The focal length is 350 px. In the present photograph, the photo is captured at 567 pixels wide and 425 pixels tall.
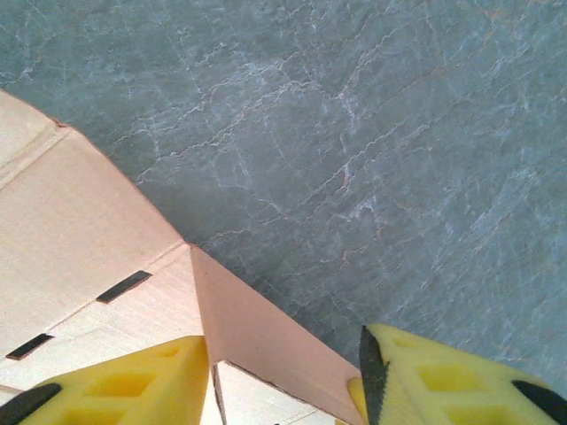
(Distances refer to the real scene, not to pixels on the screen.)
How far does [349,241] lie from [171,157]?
12.6 cm

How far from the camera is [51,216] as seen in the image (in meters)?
0.10

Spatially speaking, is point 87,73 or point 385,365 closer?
point 385,365

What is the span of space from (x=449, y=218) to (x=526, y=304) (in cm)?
16.0

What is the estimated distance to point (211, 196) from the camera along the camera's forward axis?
188 millimetres

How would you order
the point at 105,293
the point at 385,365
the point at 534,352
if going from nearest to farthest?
the point at 385,365
the point at 105,293
the point at 534,352

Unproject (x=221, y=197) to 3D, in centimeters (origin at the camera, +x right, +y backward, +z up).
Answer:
(-3.2, -19.1, 0.8)

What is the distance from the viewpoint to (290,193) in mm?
209

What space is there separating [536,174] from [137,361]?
0.37m

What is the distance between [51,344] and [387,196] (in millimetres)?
206

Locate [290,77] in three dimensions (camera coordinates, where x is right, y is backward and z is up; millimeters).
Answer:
(6, -197, 77)

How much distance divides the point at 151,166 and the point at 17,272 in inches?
3.20

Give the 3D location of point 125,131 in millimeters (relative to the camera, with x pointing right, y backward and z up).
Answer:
(-73, -165, 39)

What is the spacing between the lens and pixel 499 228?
0.31m

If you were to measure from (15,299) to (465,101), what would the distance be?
29.5 centimetres

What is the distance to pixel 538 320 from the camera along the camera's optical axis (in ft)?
1.19

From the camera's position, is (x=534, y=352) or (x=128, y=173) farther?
(x=534, y=352)

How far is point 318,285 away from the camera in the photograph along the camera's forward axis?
0.23 m

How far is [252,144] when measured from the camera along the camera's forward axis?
194 millimetres

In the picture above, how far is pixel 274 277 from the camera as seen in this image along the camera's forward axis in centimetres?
21.3

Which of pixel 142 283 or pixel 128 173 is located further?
pixel 128 173

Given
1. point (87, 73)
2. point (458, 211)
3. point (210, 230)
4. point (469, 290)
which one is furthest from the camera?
point (469, 290)

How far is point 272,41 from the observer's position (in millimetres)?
189
